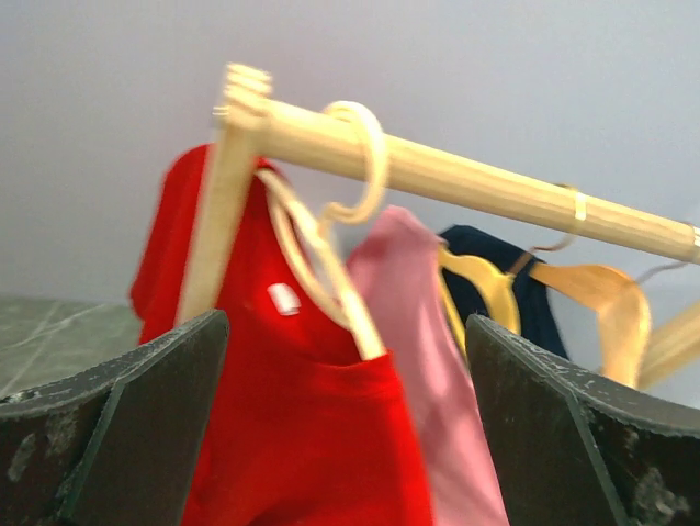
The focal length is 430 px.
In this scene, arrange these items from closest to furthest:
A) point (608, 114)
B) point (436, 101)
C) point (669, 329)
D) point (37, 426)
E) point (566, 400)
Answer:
point (37, 426)
point (566, 400)
point (669, 329)
point (436, 101)
point (608, 114)

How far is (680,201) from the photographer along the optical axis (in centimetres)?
81.3

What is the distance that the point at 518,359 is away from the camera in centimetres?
10.6

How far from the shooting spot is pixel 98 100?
0.497 metres

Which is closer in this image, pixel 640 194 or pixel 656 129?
pixel 656 129

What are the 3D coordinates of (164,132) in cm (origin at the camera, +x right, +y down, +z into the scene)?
(-23.5, -16.5, 54.1)

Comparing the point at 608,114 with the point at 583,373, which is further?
the point at 608,114

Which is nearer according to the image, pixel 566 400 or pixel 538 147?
pixel 566 400

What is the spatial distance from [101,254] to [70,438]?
0.682m

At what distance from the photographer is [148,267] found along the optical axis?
1.741 ft

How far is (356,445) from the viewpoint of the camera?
256 millimetres

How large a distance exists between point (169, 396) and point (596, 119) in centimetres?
71.0

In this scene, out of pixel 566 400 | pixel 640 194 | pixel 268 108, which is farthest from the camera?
pixel 640 194

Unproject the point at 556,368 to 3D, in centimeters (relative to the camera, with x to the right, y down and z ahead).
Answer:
(4.8, 2.4, 9.9)

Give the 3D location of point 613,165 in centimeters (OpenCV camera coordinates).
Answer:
(43.7, -16.2, 70.7)

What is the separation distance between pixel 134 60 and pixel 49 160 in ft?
0.597

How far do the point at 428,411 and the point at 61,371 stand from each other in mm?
561

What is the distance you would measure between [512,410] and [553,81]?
0.589 meters

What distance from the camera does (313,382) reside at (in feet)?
0.900

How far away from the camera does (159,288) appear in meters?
0.451

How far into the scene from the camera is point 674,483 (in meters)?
0.059

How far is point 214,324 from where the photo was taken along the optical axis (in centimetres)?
13.9

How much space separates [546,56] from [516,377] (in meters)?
0.564
